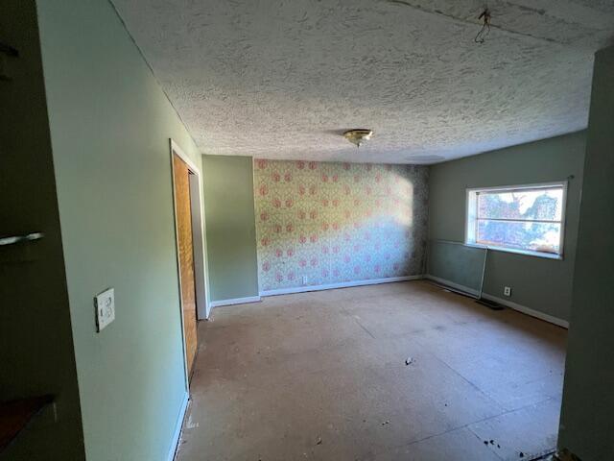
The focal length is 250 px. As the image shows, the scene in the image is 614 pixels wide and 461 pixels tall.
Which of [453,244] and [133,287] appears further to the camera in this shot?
[453,244]

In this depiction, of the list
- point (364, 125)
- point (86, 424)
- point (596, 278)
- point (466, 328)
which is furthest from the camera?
point (466, 328)

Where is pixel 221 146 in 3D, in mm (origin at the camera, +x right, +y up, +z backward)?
(-1062, 1038, -3152)

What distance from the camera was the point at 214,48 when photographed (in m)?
1.22

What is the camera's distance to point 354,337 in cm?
288

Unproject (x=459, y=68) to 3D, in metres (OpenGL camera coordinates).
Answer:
(0.87, 0.92, -1.45)

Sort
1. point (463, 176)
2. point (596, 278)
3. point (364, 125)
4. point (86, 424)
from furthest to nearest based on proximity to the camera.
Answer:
1. point (463, 176)
2. point (364, 125)
3. point (596, 278)
4. point (86, 424)

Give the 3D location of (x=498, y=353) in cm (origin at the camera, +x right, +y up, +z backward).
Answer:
(189, -122, -252)

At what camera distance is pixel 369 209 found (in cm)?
471

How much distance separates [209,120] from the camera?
2.20 meters

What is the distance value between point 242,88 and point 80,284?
4.65ft

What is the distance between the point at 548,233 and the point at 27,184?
454 cm

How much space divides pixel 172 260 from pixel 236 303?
7.75ft

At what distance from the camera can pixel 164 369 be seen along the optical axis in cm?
150

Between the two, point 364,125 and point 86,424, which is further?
point 364,125

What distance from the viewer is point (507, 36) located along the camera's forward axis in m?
1.18

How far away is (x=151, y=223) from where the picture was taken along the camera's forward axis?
4.43 ft

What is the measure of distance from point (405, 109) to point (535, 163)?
7.90ft

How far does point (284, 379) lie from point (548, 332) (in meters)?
3.02

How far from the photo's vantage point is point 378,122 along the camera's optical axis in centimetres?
236

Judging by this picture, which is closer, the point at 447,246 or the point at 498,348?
the point at 498,348

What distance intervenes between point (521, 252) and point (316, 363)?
10.3 ft

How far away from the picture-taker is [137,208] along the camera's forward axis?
117 cm
